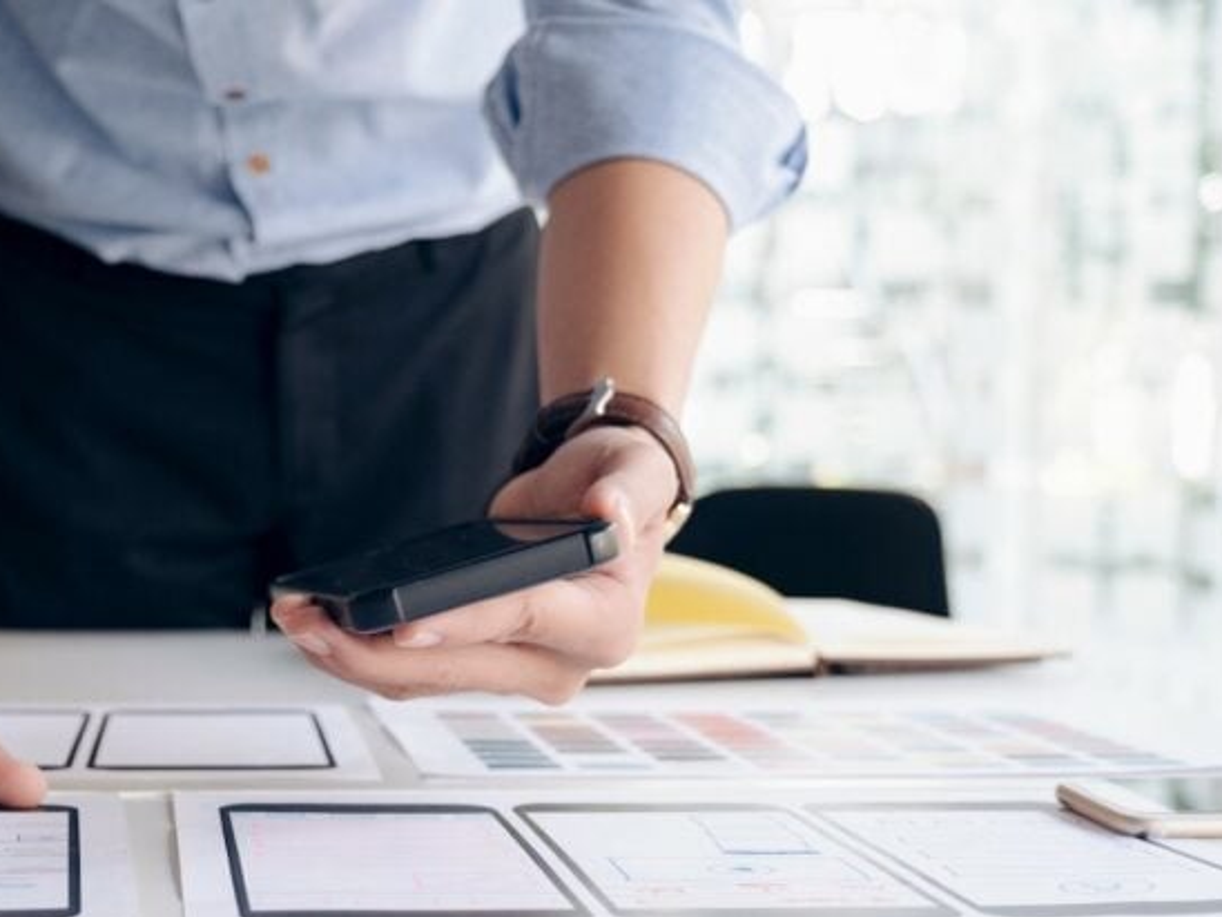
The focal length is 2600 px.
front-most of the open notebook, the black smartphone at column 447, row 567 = The black smartphone
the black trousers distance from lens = 140 centimeters
